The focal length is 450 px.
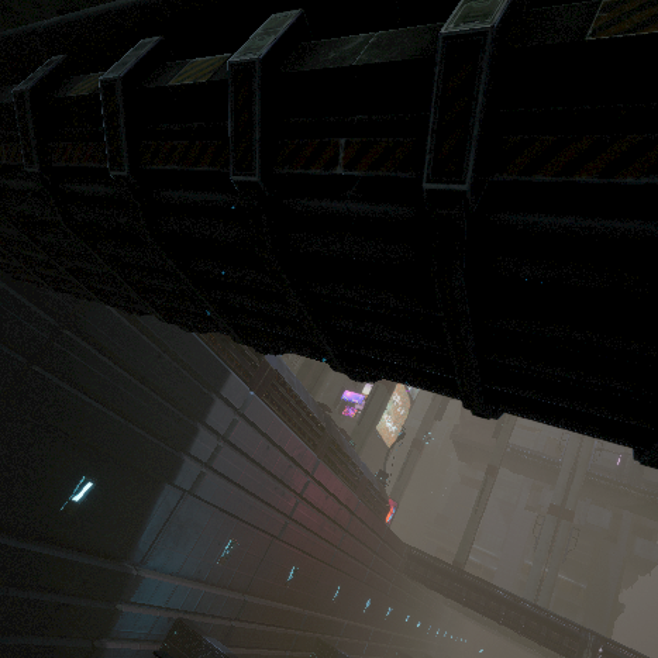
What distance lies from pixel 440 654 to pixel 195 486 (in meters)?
57.7

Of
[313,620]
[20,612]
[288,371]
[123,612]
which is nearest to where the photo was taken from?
[20,612]

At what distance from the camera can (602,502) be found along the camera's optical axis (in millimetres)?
44689

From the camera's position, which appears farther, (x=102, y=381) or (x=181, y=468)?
(x=181, y=468)

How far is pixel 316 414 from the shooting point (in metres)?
19.4

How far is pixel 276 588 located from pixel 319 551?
2803 millimetres

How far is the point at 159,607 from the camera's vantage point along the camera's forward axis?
13.0 meters

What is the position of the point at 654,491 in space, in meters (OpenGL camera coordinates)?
(30.70, -15.40, -39.86)

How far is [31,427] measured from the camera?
9.48 m

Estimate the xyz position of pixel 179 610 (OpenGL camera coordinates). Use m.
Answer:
(-4.72, -9.00, -13.73)

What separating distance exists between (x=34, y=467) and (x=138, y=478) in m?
2.73

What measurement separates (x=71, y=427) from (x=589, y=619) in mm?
56598

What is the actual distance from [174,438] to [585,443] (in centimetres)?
4320

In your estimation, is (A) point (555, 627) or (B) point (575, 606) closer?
(A) point (555, 627)

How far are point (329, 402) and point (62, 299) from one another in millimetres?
30317

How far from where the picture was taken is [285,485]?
17342 millimetres

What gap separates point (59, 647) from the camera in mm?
10516

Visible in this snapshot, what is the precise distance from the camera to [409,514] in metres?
69.1

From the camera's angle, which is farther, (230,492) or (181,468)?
(230,492)

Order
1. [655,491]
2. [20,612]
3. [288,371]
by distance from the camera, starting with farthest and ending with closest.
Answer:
[655,491]
[288,371]
[20,612]

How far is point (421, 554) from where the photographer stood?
32.8 m

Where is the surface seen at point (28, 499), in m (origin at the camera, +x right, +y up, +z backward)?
(-6.41, -3.71, -9.65)

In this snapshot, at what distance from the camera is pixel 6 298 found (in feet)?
28.2
